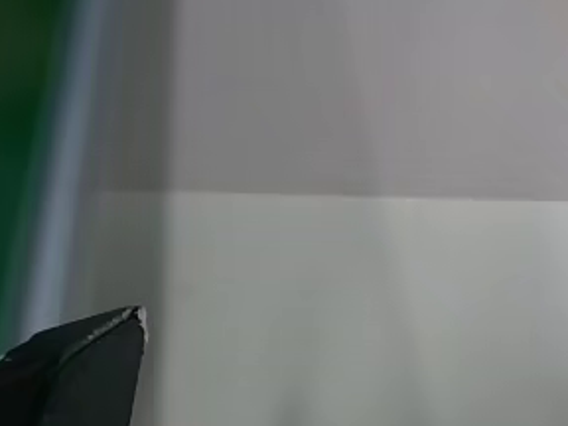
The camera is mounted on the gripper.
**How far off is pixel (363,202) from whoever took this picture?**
~0.277 metres.

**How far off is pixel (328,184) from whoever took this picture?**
~0.284 metres.

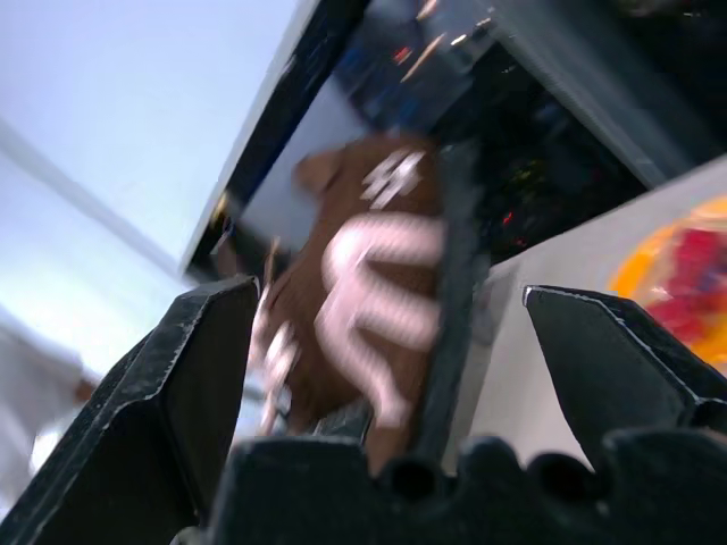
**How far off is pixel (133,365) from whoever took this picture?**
~0.063 metres.

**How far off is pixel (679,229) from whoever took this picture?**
~0.386 metres.

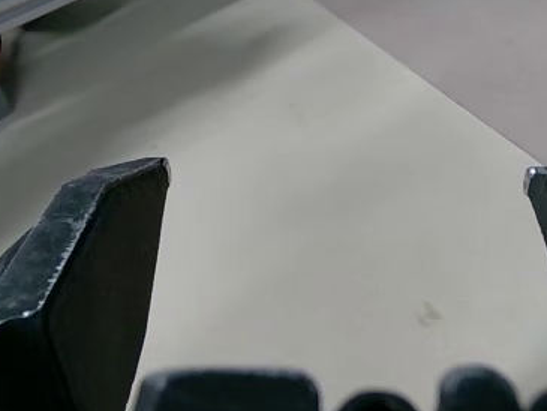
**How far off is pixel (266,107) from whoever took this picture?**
~0.363 metres.

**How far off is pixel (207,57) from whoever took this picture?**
~0.400 metres.

